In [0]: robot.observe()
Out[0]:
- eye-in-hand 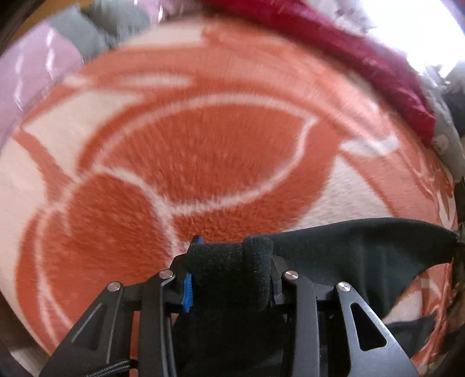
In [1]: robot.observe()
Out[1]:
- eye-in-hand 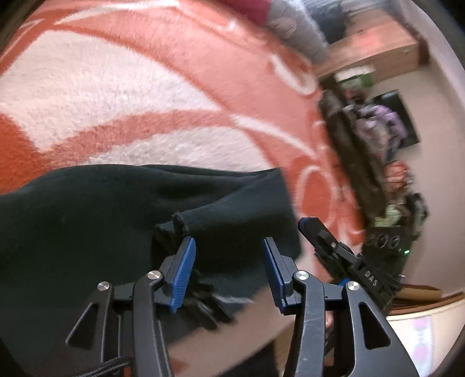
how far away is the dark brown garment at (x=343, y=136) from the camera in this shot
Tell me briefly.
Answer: Roughly 0.556 m from the viewpoint.
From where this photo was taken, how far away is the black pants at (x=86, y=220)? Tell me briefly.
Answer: 0.103 m from the camera.
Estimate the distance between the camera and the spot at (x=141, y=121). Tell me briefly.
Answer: Around 0.161 m.
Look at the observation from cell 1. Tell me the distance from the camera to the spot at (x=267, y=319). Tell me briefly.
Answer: Maybe 0.203 m.
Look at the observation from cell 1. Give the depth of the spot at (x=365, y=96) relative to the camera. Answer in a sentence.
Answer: The camera is 1.285 m from the spot at (x=365, y=96).
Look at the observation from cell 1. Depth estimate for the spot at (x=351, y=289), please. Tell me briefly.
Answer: Somewhere near 0.059 m.
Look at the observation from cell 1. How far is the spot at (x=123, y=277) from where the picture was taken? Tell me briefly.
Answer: 0.113 m or so.
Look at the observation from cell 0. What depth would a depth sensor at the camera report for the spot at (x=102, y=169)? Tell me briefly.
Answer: Around 0.174 m.
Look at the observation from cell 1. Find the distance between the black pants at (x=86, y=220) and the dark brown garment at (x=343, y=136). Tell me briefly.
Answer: approx 0.746 m
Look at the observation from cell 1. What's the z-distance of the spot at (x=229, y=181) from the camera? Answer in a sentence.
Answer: I'd estimate 0.187 m.
